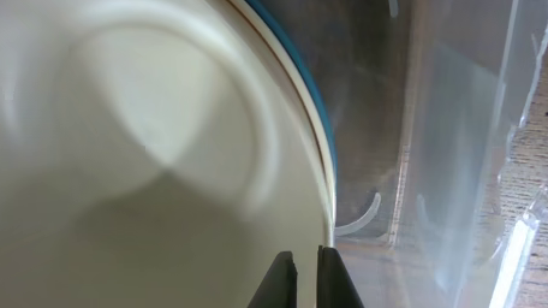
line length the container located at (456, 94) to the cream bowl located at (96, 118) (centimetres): 17
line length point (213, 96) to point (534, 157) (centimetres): 16
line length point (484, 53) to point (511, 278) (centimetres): 13
